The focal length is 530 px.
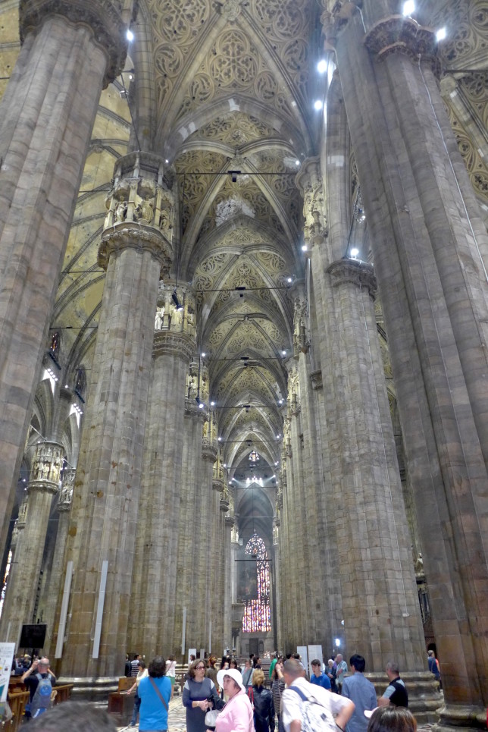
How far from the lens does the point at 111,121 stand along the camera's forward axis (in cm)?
1912

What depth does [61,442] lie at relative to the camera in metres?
26.4

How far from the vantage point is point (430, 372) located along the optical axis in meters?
6.47

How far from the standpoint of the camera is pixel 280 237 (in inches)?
922

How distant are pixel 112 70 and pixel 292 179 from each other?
1340cm

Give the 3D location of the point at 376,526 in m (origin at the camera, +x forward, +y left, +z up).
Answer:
(10.65, -2.66, -3.22)

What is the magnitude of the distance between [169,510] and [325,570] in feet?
16.5

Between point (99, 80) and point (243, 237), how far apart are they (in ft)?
54.5

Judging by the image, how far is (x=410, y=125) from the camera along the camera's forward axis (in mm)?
7879

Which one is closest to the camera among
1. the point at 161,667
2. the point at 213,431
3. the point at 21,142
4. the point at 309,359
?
the point at 161,667

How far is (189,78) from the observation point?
687 inches

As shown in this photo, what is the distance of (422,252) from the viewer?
709 centimetres

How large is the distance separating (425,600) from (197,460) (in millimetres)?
14019

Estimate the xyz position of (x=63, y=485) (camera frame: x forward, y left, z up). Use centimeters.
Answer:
(2898, 991, -652)

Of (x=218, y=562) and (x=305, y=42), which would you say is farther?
(x=218, y=562)

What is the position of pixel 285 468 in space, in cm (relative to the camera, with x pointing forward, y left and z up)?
(3112, -243, -602)

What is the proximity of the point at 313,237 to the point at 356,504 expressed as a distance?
25.0 feet

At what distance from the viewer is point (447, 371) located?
6.39 metres

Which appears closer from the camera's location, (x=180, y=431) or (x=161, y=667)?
(x=161, y=667)

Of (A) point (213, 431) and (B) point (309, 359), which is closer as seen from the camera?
(B) point (309, 359)

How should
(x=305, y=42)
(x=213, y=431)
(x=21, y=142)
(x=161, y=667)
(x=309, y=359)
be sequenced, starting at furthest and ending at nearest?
(x=213, y=431) > (x=309, y=359) > (x=305, y=42) > (x=21, y=142) > (x=161, y=667)

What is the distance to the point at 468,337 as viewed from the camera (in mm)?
6355

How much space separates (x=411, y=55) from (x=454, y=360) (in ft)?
17.8
